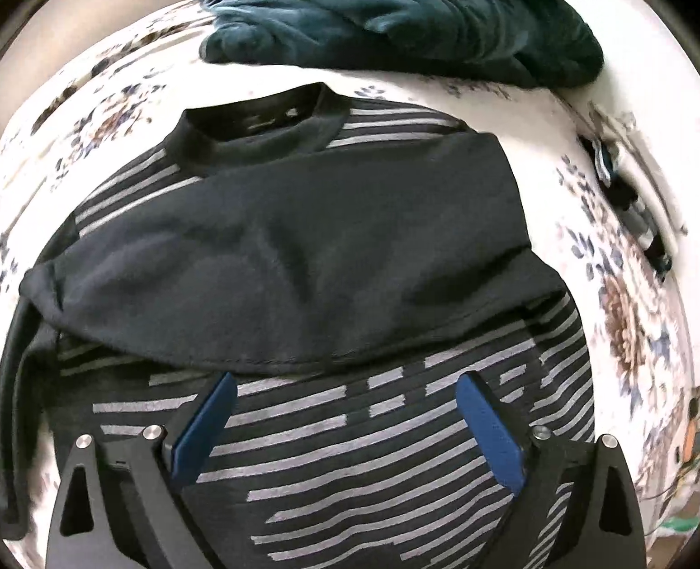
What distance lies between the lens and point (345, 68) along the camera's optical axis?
31.2cm

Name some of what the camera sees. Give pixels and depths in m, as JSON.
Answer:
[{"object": "striped sweater", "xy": [347, 439], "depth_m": 0.164}]

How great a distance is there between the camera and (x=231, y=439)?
0.504 ft

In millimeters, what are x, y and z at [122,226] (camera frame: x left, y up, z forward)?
(196, 52, 178)

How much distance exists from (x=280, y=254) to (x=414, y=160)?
0.150m

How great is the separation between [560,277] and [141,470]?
27.0 centimetres

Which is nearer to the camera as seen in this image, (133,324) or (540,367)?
(133,324)

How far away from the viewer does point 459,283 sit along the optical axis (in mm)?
201

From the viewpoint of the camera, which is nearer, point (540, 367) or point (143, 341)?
point (143, 341)

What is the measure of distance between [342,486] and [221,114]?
1.125 ft

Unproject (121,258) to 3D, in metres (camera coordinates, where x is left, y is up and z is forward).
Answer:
(0.184, 0.023, 0.169)

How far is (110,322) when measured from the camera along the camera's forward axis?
0.488 ft

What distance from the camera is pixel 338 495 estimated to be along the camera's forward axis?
149 millimetres

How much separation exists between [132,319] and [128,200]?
126mm

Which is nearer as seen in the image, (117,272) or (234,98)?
(117,272)

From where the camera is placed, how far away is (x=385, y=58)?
0.303 meters

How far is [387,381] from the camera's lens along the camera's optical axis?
0.182 meters

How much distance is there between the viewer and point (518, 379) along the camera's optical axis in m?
0.188
